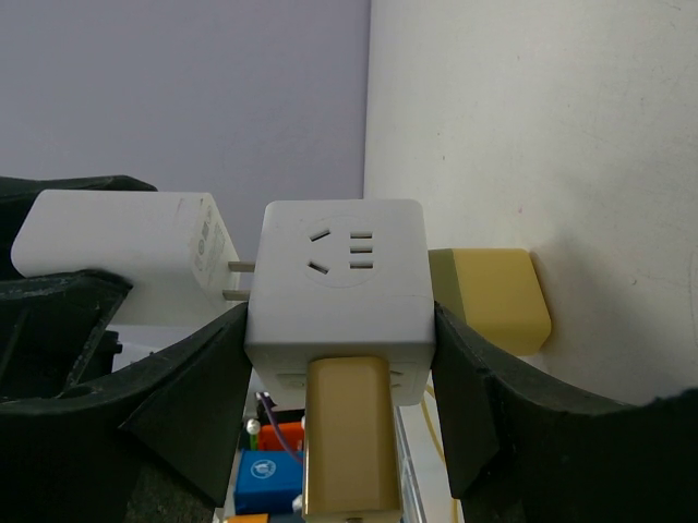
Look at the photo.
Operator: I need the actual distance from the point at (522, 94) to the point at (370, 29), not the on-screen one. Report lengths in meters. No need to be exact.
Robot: 0.63m
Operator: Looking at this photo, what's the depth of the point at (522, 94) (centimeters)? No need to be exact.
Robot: 18cm
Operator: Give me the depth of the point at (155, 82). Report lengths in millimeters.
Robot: 718mm
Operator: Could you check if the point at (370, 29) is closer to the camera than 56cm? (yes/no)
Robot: no
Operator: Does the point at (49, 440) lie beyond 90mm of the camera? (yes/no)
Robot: no
